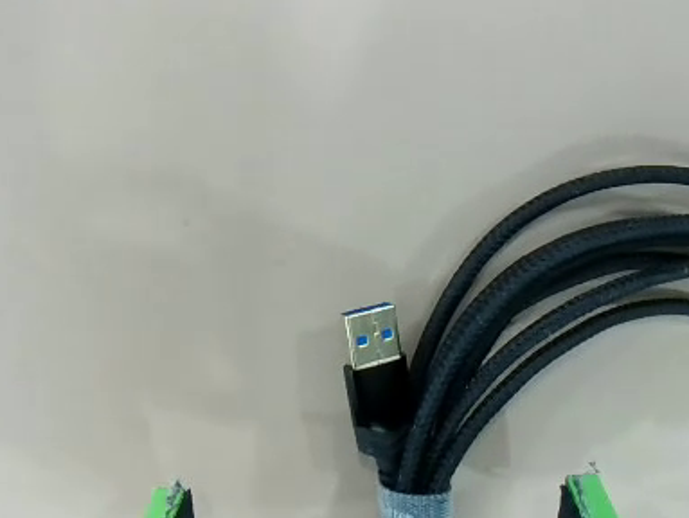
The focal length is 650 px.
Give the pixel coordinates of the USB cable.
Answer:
[670, 392]

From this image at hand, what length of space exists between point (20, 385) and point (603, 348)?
151mm

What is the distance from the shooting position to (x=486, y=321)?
0.143 meters

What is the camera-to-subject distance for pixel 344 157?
14.8 centimetres

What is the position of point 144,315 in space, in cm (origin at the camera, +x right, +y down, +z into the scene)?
(-4.9, 1.3, 15.3)

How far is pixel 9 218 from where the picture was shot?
0.491ft

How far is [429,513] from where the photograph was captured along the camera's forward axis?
13.9 centimetres

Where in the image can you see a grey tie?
[414,513]

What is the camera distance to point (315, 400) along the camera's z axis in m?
0.156

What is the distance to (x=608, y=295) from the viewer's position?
146 mm

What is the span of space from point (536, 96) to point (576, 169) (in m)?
0.020

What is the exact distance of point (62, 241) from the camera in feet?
0.493

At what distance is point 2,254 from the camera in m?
0.151

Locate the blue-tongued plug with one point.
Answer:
(375, 353)

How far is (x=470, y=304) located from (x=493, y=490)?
5.3 centimetres

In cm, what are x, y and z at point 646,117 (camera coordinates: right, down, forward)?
(7.3, -3.6, 14.6)
